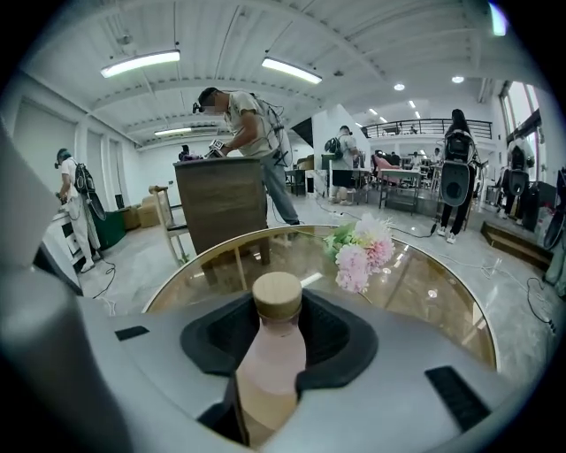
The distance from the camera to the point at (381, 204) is 241.0 cm.
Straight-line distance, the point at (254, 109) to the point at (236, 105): 15.1 cm.
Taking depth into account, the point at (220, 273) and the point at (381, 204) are 312.1 cm apart.
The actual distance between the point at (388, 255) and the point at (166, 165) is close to 603.0 cm.
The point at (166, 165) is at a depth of 373.9 cm.
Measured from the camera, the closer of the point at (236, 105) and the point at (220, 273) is the point at (220, 273).
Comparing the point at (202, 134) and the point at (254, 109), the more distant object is the point at (202, 134).
